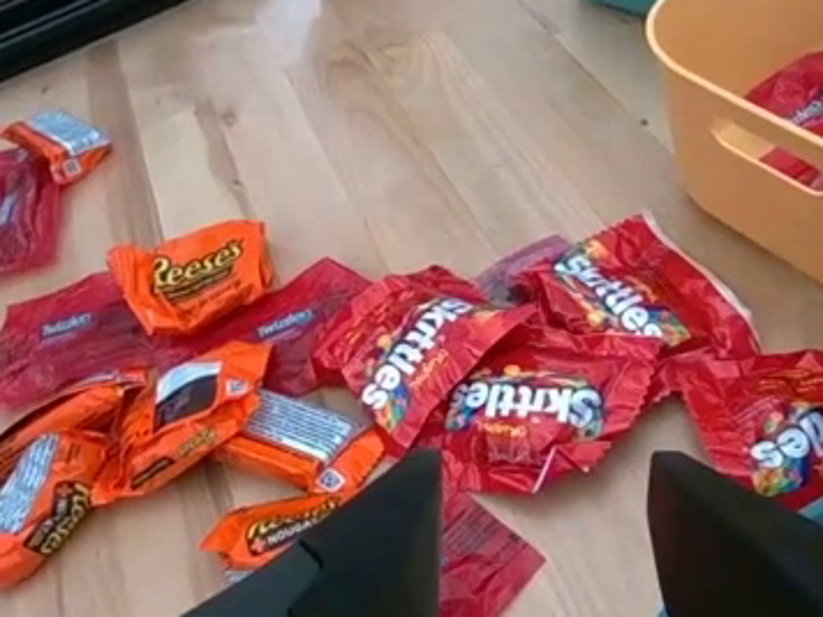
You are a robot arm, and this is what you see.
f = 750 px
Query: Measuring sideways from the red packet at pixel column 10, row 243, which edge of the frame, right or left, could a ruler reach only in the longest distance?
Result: right
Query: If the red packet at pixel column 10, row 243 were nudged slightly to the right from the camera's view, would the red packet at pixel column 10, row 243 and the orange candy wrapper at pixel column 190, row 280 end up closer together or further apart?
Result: closer together
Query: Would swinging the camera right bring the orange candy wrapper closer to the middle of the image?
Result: no
